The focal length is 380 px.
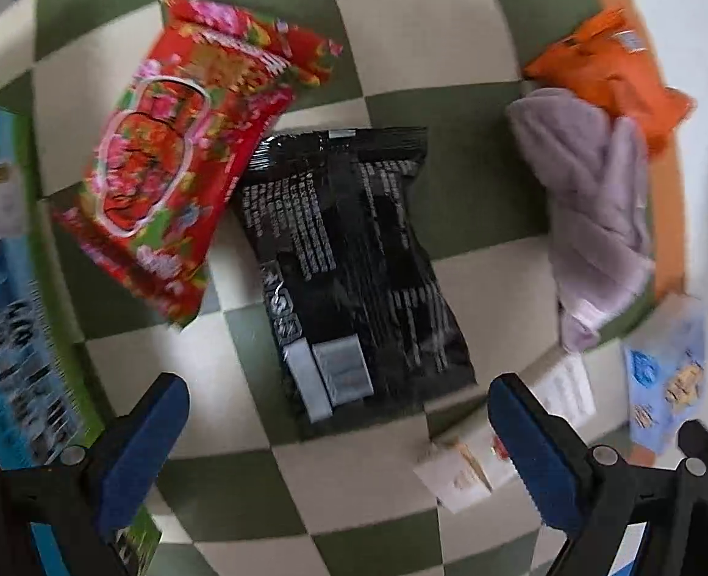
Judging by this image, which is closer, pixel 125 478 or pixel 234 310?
pixel 125 478

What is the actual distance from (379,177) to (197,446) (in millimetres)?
138

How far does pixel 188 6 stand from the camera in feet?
0.34

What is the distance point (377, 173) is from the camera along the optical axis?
12.7 cm

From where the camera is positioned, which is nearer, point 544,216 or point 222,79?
point 222,79

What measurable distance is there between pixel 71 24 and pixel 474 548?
35.5 centimetres

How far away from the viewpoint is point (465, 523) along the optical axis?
176 mm

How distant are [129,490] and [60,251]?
11.2cm

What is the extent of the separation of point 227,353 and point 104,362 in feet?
0.20

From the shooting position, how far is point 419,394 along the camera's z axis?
135 mm

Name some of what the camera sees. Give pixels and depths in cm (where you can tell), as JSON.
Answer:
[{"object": "orange packet", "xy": [613, 79]}, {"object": "red flowered packet", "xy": [180, 152], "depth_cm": 11.5}, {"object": "small white box", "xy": [478, 446], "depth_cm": 16.3}, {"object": "black packet", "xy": [355, 267], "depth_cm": 12.8}, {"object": "lilac towel", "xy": [594, 205]}, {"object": "green-and-cream checkered mat", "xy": [333, 479], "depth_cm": 15.9}]

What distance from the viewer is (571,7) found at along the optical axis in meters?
0.12

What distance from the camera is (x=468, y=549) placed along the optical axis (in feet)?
0.60

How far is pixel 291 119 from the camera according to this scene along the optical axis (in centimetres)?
12.2

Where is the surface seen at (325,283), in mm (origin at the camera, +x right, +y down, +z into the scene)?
(-10, -2, 128)

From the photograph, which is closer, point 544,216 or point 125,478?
point 125,478

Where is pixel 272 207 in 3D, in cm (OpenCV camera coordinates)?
(-2.8, -2.8, 12.5)

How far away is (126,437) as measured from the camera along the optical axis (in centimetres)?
7.0
